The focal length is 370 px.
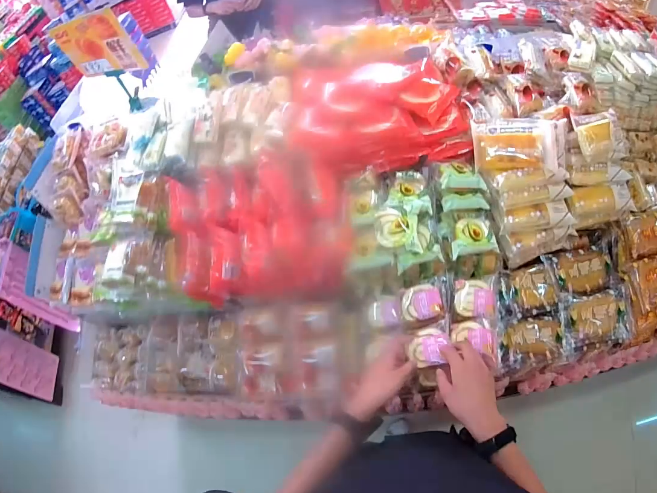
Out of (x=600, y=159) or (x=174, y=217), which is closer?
(x=600, y=159)

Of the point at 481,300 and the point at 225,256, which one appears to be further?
the point at 225,256

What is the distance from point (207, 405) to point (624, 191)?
41.75 inches

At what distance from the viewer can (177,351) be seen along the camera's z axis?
91.3 centimetres

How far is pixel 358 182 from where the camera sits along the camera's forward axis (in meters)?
0.738

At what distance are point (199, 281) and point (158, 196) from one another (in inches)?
8.46

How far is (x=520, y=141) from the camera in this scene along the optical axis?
60.5 centimetres

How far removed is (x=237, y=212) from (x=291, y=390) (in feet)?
1.350

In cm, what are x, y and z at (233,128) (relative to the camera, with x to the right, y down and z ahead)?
(-21.4, -26.5, 78.8)

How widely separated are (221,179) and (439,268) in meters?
0.494

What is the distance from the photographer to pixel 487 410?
465 mm

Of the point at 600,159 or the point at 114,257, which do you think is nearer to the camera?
the point at 600,159

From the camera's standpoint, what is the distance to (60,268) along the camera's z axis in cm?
85.9

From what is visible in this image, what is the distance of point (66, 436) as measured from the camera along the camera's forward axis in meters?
1.834

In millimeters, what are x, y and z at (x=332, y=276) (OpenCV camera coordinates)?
(8, 60, 748)

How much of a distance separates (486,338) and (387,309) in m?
0.227

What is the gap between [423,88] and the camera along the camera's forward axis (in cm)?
70.6

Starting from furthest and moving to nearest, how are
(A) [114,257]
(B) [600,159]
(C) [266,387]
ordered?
(C) [266,387], (A) [114,257], (B) [600,159]

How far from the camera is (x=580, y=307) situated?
60.5 centimetres

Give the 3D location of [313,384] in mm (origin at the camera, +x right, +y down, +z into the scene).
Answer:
(-35, 307, 784)

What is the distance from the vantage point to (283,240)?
28.56 inches

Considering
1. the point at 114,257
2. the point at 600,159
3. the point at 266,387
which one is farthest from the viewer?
the point at 266,387

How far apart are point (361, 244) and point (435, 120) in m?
0.294
